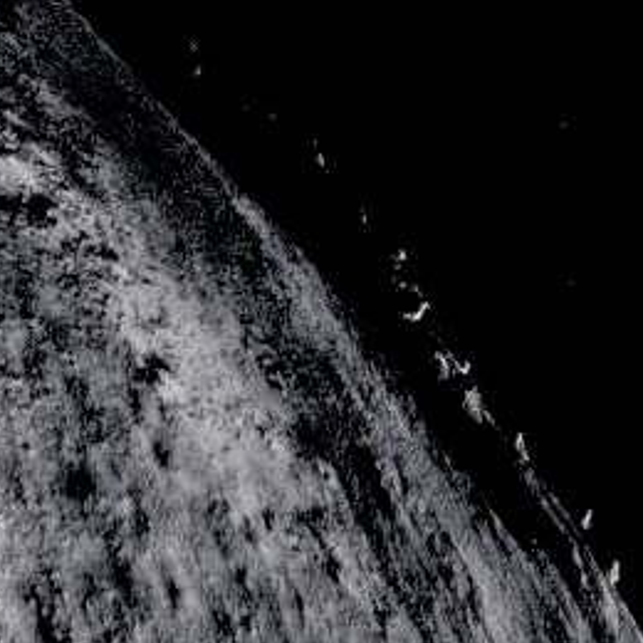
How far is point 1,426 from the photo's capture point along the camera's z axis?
10442 mm

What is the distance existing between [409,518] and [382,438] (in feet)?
21.3

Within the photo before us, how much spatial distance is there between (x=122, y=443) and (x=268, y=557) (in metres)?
4.15

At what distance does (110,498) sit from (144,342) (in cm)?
800

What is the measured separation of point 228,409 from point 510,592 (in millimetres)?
25423

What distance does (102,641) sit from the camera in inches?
338

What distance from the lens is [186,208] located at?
3702cm

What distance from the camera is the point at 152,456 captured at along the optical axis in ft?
47.6

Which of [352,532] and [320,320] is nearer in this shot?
[352,532]

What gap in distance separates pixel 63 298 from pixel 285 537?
22.6ft

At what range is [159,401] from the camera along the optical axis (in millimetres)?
17114

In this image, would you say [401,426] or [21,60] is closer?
[21,60]

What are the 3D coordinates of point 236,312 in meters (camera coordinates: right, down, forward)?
(-3.07, -0.12, 31.47)

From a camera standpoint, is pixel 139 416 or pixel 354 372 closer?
pixel 139 416

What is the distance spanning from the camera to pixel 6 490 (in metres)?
9.36

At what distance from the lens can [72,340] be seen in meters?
15.4

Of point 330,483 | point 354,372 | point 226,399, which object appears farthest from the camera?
point 354,372

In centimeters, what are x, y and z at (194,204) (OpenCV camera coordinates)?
(-558, -511, 3900)

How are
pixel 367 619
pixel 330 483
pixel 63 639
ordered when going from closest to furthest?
1. pixel 63 639
2. pixel 367 619
3. pixel 330 483

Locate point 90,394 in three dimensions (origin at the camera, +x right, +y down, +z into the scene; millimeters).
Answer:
(-3813, 1341, 14068)

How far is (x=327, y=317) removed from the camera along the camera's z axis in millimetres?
48841

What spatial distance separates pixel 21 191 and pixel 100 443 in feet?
28.5

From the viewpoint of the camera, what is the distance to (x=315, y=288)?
53.1 m
